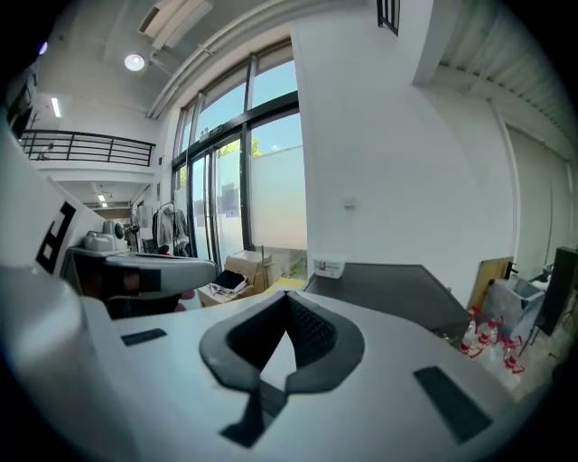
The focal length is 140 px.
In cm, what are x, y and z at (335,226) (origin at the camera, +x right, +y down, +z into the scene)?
(39.2, 0.6, 110.6)

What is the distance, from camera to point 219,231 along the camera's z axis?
7.145 ft

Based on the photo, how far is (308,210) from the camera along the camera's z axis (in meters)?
1.172

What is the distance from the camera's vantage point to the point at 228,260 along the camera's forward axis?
1465 millimetres

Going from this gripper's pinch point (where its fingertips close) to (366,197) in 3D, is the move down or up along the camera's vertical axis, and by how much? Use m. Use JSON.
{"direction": "up", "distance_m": 0.278}

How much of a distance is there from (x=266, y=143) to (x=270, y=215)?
0.994m

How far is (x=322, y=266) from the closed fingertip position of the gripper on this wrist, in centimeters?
54.4

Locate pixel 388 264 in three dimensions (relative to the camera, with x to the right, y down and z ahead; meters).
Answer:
(0.566, 0.224, 0.652)

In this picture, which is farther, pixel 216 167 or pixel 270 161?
pixel 216 167

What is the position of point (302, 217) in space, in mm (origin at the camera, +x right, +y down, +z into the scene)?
(158, -94, 1508)

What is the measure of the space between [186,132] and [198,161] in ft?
4.467

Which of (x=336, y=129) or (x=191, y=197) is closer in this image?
(x=336, y=129)

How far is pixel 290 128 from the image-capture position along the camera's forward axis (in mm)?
1541

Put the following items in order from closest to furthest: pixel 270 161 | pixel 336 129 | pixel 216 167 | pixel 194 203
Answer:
pixel 336 129, pixel 270 161, pixel 216 167, pixel 194 203

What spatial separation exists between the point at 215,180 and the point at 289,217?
1.569 metres

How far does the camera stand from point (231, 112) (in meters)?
1.870

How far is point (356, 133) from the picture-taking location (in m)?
0.946

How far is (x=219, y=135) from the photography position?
193.3 centimetres

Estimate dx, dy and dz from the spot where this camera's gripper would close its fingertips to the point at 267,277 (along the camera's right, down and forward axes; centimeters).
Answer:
(-20.1, 46.2, 117.5)

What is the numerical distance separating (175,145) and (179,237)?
262.9 cm

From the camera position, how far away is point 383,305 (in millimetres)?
349

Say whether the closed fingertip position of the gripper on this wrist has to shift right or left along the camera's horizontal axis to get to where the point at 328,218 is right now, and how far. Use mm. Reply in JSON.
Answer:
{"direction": "right", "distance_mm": 342}

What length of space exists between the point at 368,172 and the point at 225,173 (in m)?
2.039

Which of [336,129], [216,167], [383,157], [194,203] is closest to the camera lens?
[383,157]

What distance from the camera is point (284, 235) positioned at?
1626 mm

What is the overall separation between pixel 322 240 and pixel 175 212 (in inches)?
109.45
